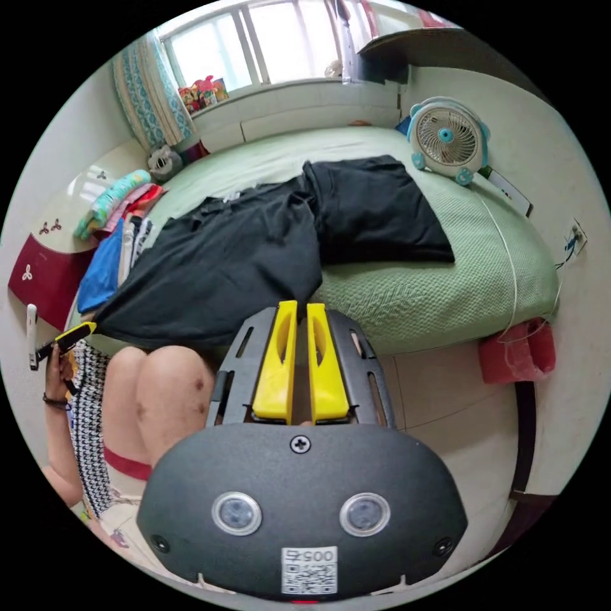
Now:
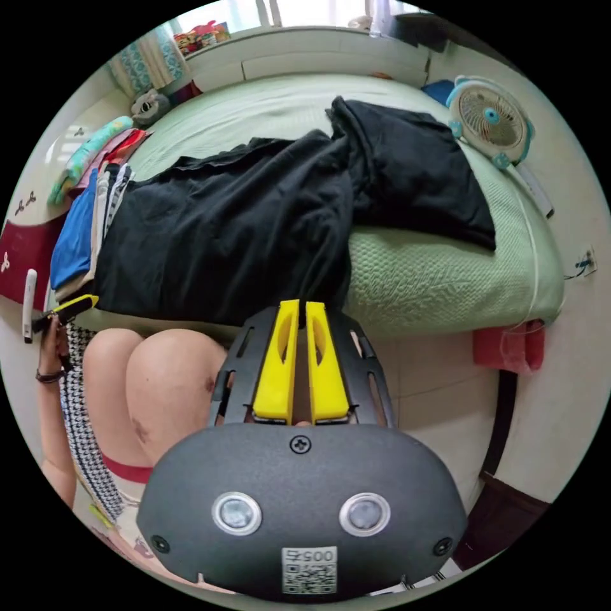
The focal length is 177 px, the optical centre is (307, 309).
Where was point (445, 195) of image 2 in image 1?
[388, 226]
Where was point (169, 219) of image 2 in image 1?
[184, 269]
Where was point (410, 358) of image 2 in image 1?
[413, 387]
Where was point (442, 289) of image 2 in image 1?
[394, 305]
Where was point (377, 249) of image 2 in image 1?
[329, 282]
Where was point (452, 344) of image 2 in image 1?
[456, 368]
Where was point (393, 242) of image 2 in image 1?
[341, 274]
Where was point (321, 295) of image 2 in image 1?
hidden
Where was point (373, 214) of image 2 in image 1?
[324, 255]
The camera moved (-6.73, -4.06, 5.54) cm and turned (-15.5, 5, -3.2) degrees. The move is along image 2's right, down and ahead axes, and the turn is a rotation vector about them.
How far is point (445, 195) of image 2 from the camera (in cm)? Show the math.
Match in image 1: (388, 226)
Lens distortion: too large to triangulate
Depth by eye ≈ 17.0 cm
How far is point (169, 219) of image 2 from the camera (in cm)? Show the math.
Match in image 1: (184, 269)
Lens distortion: too large to triangulate
Depth by eye ≈ 21.7 cm
